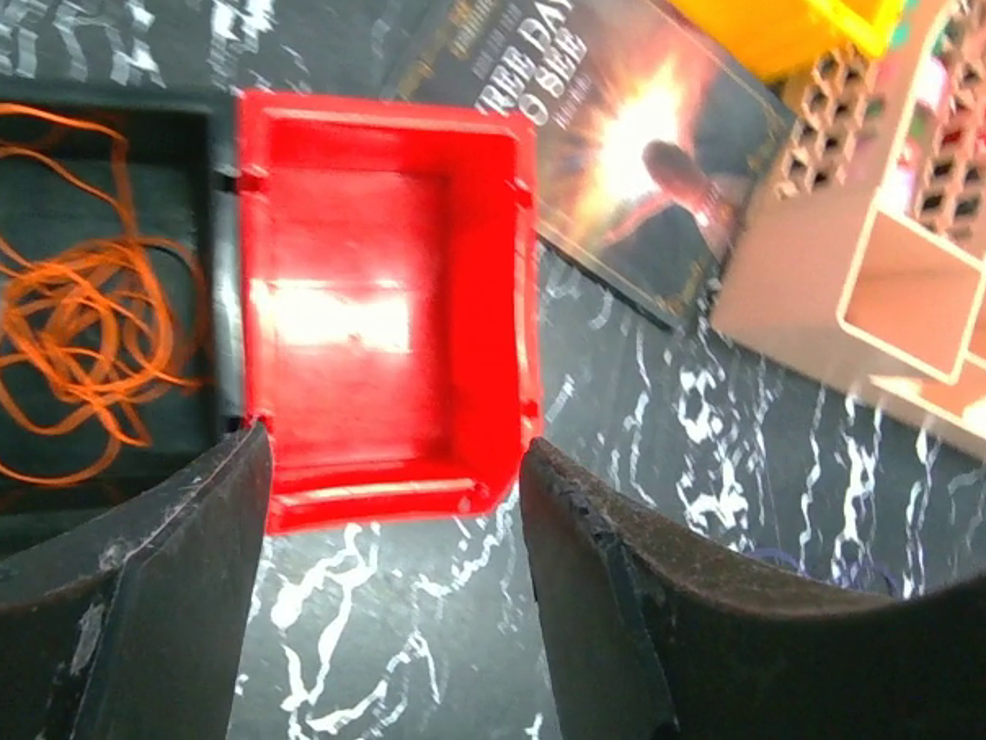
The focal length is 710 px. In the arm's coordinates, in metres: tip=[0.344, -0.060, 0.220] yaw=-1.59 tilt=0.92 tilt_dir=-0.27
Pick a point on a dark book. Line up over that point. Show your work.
Dark book: at (554, 41)
Spot straight below the gripper: (267, 400)
Offset right in the image ≈ 0.146 m
Offset up in the image ≈ 0.188 m
Image right, in the arm's axes = (cos(yaw), sin(yaw)) = (cos(-1.59), sin(-1.59)) = (-0.019, -1.000)
Image up, in the arm's axes = (-sin(yaw), cos(yaw)) = (1.000, -0.019)
Move = offset right × image right + offset up × image up = 0.146 × (-0.019, -1.000) + 0.188 × (1.000, -0.019) = (0.185, -0.150) m
Goal = tip + move = (0.344, -0.060) + (0.185, -0.150) = (0.529, -0.210) m
Distance to move = √(0.185² + (-0.150)²) = 0.238 m
Lined up before moving (within 0.02 m)? 0.238 ≥ 0.02, so no
